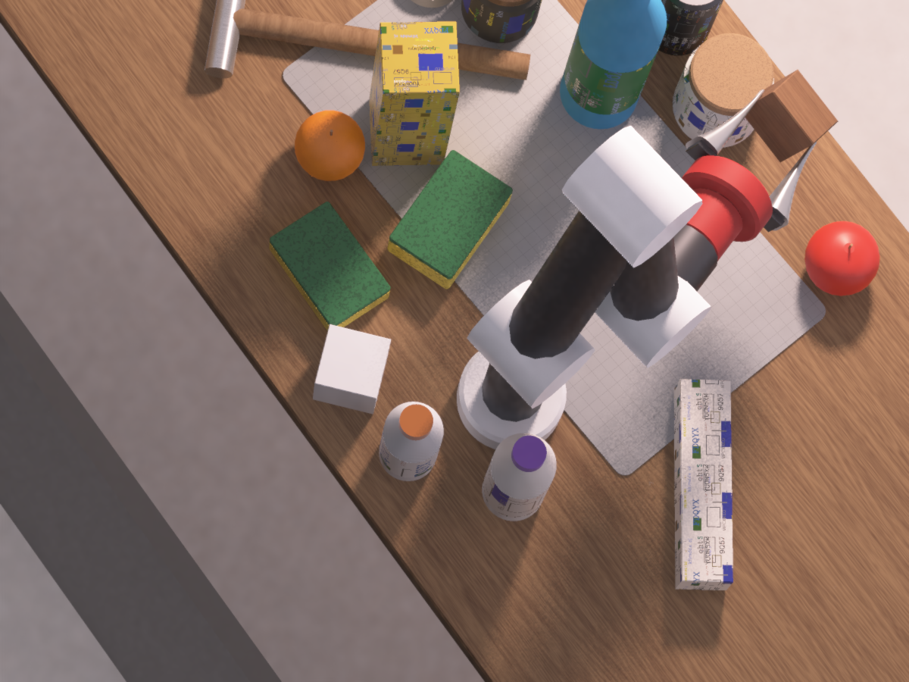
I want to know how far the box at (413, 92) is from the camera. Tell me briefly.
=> Around 2.59 meters.
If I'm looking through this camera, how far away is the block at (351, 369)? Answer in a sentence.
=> It's roughly 2.66 meters from the lens.
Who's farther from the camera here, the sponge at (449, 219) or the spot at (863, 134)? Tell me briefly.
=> Probably the spot at (863, 134).
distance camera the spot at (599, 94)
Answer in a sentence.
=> The spot at (599, 94) sits about 2.71 meters away.
